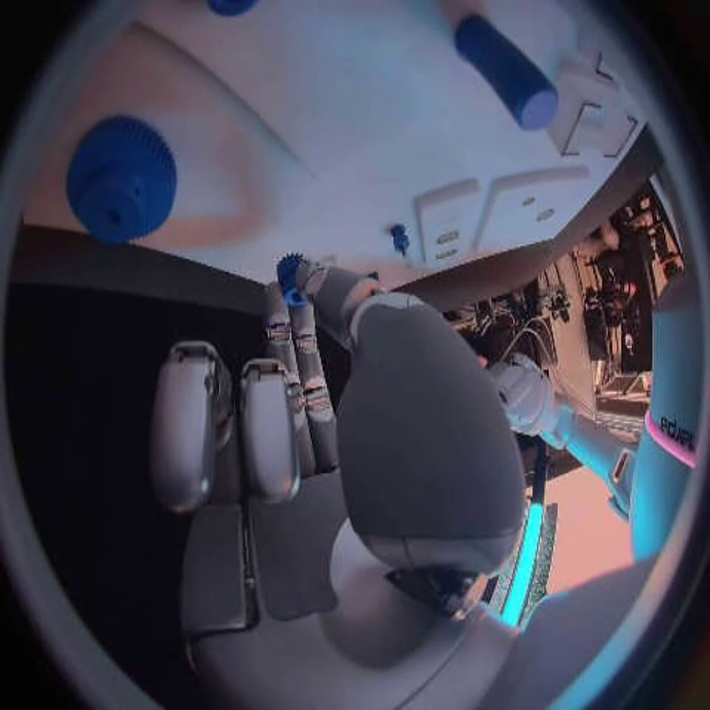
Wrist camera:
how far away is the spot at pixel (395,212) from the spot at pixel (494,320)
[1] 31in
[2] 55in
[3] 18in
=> [2] 55in
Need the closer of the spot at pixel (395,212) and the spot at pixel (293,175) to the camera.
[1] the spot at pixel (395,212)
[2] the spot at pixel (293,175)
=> [2] the spot at pixel (293,175)
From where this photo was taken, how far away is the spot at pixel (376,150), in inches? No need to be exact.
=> 3in
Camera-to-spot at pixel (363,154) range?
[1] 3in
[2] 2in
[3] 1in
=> [1] 3in
